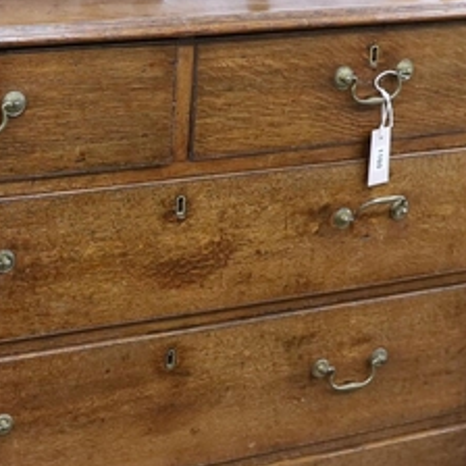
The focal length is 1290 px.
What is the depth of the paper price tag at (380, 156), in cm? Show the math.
Endpoints: (381, 125), (378, 186)
Physical size ≈ 8.4 cm
Apparent size = √((381 − 378)² + (186 − 125)²) = 61 px
Depth = focal length × physical size ÷ apparent size = 1290 × 8.4 ÷ 61 = 177.6 cm
